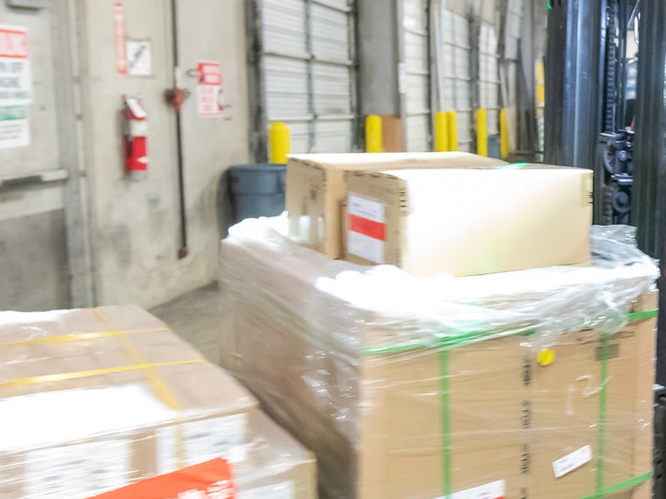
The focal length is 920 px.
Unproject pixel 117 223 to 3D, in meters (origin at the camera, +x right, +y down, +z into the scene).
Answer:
(-1.48, -0.19, 7.17)

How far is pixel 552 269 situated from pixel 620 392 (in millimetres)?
459

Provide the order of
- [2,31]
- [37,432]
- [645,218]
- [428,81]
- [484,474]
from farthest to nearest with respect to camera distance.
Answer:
1. [428,81]
2. [2,31]
3. [645,218]
4. [484,474]
5. [37,432]

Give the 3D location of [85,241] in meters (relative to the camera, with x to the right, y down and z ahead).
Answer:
(-1.60, -0.06, 6.80)

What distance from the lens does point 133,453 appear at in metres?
2.21

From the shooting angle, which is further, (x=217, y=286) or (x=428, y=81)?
(x=428, y=81)

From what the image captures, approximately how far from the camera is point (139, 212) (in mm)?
7439

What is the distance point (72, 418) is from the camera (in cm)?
226

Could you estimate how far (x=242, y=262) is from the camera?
3437 millimetres

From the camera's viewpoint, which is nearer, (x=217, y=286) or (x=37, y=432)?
(x=37, y=432)

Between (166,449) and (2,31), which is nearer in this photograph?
(166,449)

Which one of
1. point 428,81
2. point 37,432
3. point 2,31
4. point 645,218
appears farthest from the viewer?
point 428,81

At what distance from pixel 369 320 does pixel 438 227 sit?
0.40 meters

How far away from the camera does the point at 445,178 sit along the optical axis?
103 inches

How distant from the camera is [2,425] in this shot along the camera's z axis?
2.23m

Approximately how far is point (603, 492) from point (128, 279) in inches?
201

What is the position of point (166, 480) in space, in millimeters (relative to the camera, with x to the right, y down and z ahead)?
(-354, 520, 2221)

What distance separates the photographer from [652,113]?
323 cm

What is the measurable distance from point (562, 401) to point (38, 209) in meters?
4.48

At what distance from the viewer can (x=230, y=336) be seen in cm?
376

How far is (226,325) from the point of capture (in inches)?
150

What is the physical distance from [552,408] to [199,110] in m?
6.10

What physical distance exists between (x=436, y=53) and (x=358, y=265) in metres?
12.3
